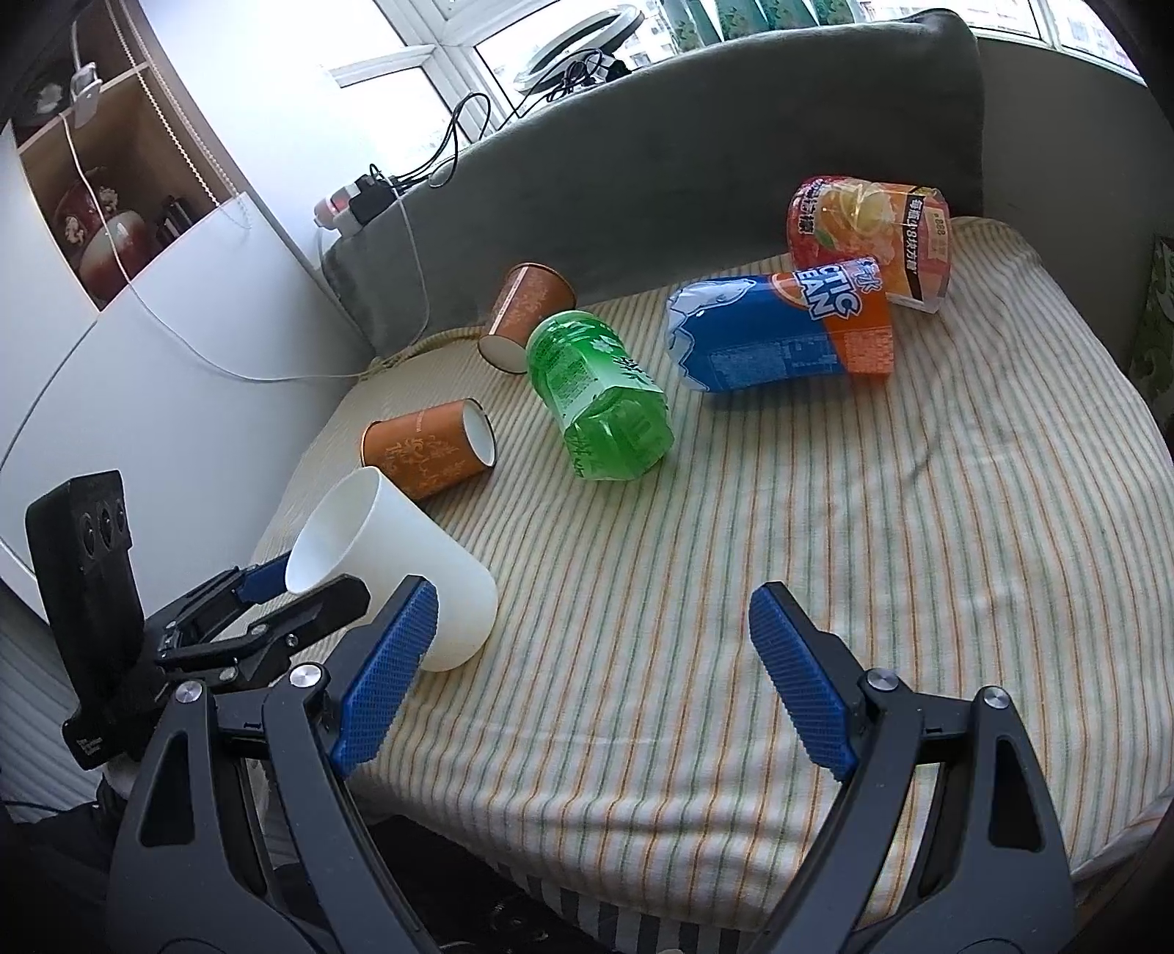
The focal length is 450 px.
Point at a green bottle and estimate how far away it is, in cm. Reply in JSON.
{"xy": [609, 409], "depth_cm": 22.2}
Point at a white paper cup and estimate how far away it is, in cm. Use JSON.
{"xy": [365, 531], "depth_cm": 16.5}
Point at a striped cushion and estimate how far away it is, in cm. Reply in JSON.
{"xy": [972, 514], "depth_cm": 14.2}
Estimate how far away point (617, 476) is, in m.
0.25
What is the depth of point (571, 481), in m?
0.28
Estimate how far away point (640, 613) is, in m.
0.20
